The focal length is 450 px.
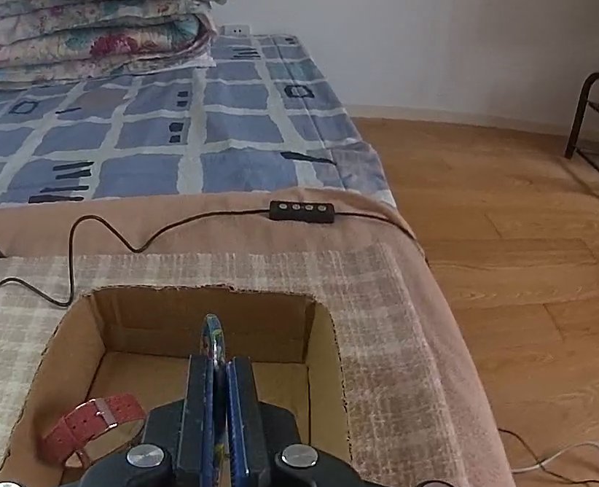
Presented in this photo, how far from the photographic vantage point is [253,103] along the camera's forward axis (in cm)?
82.5

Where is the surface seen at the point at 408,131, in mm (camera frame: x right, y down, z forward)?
(404, -398, 1561)

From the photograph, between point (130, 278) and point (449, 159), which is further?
point (449, 159)

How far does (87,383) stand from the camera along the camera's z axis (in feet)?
0.914

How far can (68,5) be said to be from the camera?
826 millimetres

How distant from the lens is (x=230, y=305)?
0.298m

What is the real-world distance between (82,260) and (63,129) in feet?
1.407

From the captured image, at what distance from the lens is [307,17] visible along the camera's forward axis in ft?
4.551

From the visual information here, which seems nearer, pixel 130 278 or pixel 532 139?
pixel 130 278

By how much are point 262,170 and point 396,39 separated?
1153 millimetres

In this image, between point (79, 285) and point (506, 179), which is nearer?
point (79, 285)

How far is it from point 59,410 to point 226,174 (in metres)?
0.401

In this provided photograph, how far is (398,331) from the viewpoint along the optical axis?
1.149ft

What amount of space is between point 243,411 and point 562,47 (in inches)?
78.74

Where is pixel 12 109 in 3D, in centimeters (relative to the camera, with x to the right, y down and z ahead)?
(-60.1, -29.6, 78.8)

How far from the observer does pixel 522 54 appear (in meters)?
1.527

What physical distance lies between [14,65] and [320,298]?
96.8 centimetres

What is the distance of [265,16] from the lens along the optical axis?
1.365 m

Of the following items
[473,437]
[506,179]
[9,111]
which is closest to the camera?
[473,437]

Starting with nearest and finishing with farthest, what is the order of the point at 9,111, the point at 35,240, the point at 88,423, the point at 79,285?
the point at 88,423 < the point at 79,285 < the point at 35,240 < the point at 9,111

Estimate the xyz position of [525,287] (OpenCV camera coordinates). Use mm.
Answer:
(522, 96, 934)

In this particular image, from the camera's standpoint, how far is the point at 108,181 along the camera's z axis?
21.74 inches

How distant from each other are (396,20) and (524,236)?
0.857 metres
